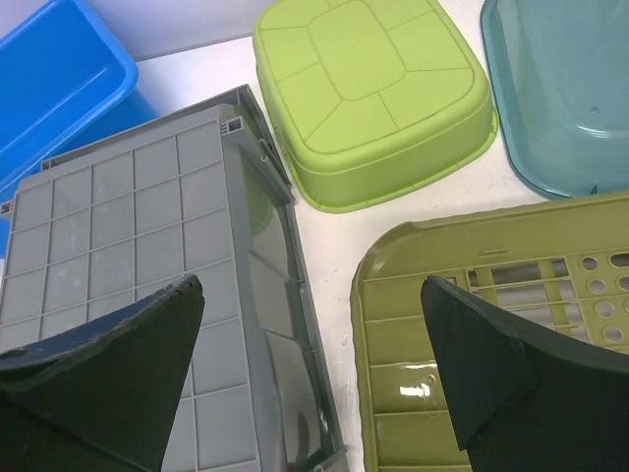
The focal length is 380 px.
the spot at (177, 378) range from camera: 5 in
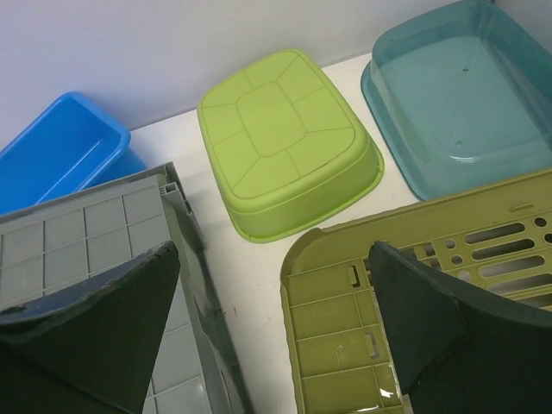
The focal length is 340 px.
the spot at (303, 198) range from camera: 19 in
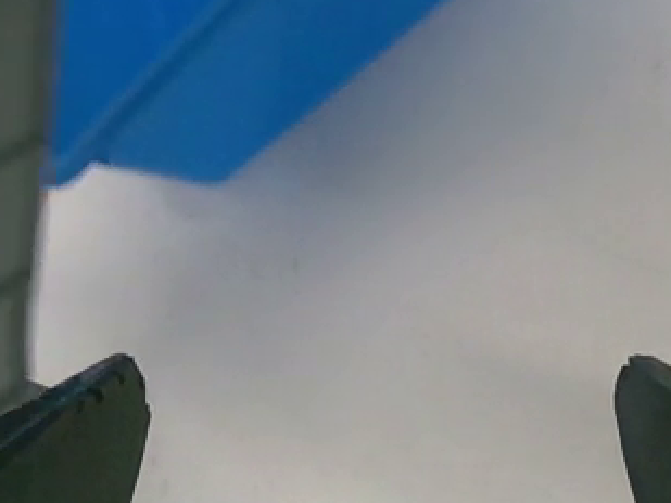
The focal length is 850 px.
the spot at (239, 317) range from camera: 21 in
